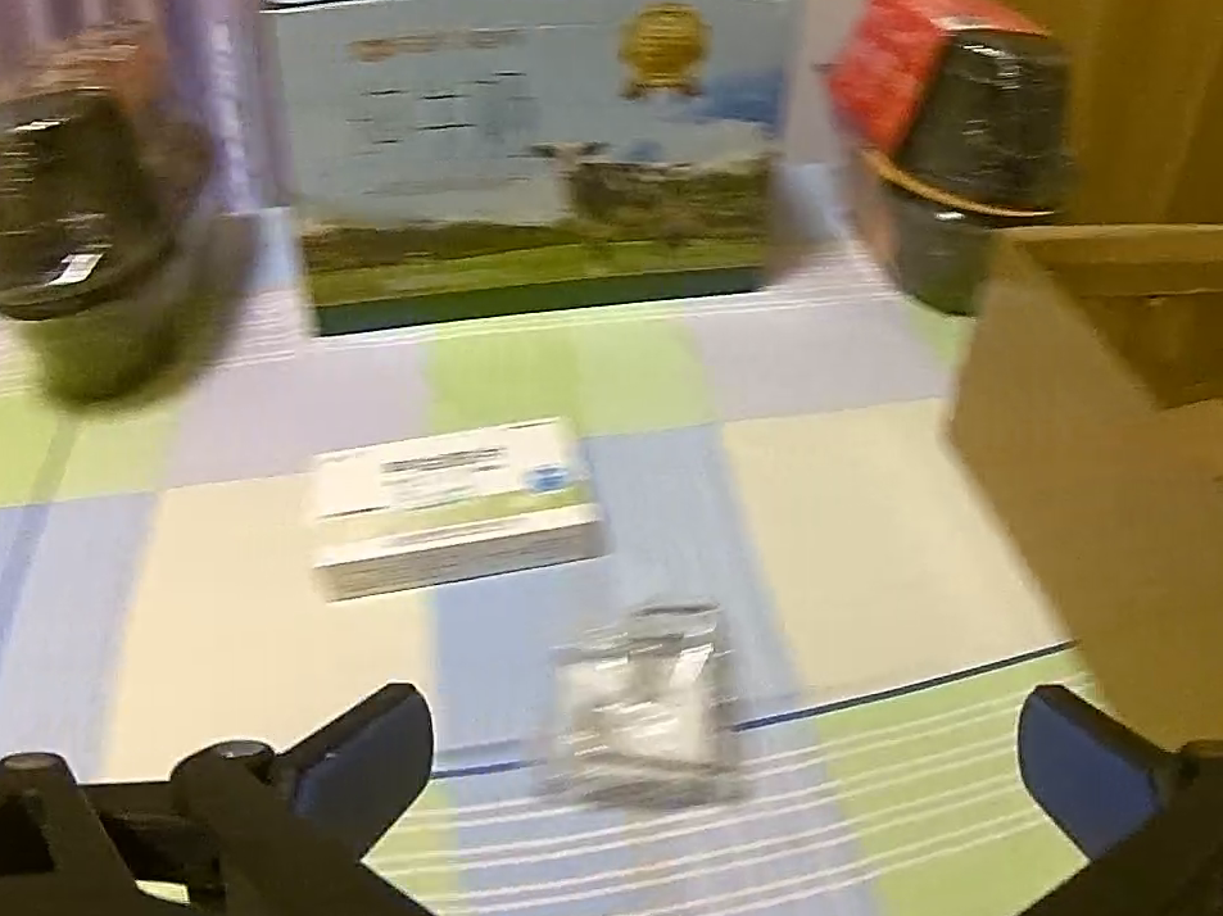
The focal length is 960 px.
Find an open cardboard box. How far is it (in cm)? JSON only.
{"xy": [1106, 483], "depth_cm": 36.1}
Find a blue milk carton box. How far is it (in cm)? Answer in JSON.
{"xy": [535, 136], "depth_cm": 46.7}
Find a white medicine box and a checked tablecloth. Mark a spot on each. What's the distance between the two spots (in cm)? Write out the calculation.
White medicine box: at (454, 524), depth: about 39.0 cm
Checked tablecloth: at (105, 572), depth: about 37.3 cm
Gap in the image plane: about 17.4 cm
Depth gap = 39.0 - 37.3 = 1.7 cm
Straight-line distance = sqrt(gap in the image plane^2 + depth gap^2) = sqrt(17.4^2 + 1.7^2) = 17.5 cm
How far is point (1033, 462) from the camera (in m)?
0.412
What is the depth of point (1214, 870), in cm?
7.2
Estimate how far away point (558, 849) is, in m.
0.317
